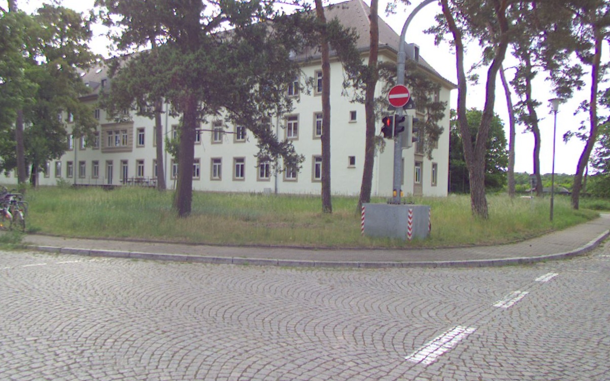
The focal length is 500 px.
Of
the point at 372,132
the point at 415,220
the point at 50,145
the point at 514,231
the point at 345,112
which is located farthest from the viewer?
the point at 50,145

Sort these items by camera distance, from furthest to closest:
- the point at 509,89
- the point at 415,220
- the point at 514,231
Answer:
the point at 509,89 > the point at 514,231 > the point at 415,220

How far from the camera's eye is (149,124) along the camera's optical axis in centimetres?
5416

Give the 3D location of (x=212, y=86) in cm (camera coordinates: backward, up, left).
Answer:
(-1268, 256, 238)

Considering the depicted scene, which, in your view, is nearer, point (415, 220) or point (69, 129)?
point (415, 220)

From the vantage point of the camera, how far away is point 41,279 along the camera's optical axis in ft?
23.8

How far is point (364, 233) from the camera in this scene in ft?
45.5

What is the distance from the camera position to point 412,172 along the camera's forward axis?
1777 inches

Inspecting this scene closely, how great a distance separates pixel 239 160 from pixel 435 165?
1900 centimetres

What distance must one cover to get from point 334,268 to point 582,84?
1645 inches

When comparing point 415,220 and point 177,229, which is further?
point 415,220

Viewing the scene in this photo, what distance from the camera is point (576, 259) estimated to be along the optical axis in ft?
43.6

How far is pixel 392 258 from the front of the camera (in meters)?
11.3

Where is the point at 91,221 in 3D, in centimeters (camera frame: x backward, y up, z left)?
(-1372, -85, 611)

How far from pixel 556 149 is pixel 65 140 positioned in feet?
192

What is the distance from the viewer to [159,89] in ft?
36.1

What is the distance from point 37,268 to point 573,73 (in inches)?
1791

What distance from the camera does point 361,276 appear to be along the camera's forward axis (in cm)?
887

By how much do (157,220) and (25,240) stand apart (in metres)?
3.35

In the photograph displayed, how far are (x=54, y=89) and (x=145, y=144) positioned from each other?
12.0 metres

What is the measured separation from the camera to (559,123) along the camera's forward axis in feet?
77.2

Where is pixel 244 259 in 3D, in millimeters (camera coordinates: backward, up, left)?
(-10367, -1383, 1260)

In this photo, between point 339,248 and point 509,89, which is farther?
point 509,89
